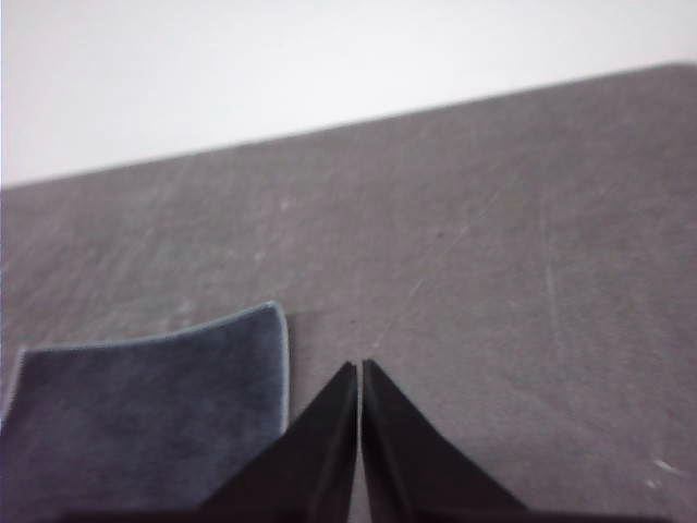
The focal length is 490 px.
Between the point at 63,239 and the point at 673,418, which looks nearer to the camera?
the point at 673,418

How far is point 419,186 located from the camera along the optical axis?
54.2 cm

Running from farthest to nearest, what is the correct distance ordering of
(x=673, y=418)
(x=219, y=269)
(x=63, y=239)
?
1. (x=63, y=239)
2. (x=219, y=269)
3. (x=673, y=418)

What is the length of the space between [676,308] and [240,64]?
569mm

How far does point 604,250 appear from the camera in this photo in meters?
0.414

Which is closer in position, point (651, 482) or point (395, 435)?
point (395, 435)

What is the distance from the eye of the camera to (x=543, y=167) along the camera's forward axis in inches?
20.56

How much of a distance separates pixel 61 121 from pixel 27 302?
31.5 centimetres

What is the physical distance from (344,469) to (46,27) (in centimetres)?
74.5

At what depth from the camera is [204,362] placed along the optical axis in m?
0.408

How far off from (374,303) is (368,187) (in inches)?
7.24

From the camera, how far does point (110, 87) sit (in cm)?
67.8

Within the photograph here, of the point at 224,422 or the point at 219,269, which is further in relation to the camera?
the point at 219,269

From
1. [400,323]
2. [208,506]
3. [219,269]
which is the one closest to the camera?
[208,506]

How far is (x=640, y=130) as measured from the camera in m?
0.540

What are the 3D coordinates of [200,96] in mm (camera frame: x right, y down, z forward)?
(-217, -226, 683)

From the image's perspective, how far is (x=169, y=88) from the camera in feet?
2.223

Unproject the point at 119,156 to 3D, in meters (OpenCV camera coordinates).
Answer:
(-0.359, -0.156, 0.744)

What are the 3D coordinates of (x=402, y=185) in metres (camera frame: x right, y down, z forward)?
(0.050, -0.083, 0.551)

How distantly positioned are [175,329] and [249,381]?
4.21 inches

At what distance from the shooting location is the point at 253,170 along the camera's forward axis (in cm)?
65.1

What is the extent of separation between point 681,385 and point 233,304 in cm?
35.3

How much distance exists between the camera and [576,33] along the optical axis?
24.47 inches
